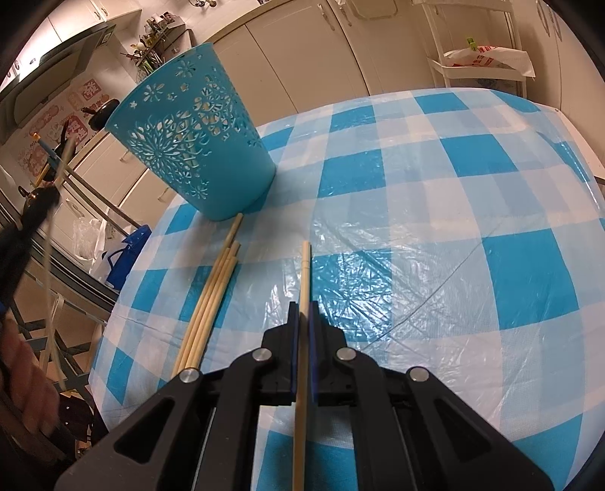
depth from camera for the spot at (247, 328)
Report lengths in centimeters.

Roughly 14.8 cm from the viewpoint.

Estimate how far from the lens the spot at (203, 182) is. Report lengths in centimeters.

Depth: 19.7 cm.

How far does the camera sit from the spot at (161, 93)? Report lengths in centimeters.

The spot at (161, 93) sits about 12.0 cm away.

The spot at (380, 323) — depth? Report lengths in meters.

0.114 m.

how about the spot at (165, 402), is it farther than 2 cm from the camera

yes

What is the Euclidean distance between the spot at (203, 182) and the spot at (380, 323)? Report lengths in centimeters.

Straight line: 18.8 cm.

